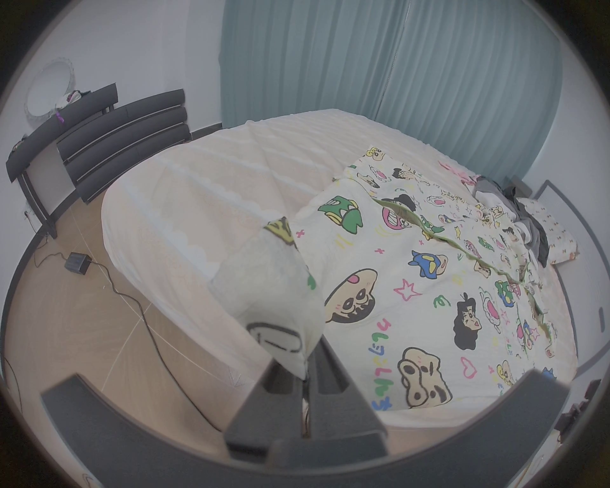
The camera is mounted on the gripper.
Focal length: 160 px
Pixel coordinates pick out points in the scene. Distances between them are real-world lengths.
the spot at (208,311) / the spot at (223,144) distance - 32.2 centimetres
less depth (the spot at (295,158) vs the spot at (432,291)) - the spot at (432,291)
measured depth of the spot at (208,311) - 11.4 centimetres
